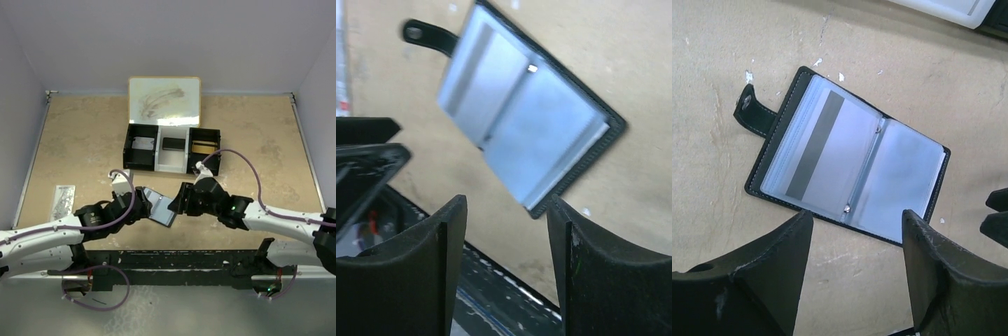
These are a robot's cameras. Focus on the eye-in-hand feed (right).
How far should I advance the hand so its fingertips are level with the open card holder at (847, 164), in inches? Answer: 2.6
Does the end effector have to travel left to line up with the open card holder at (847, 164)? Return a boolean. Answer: true
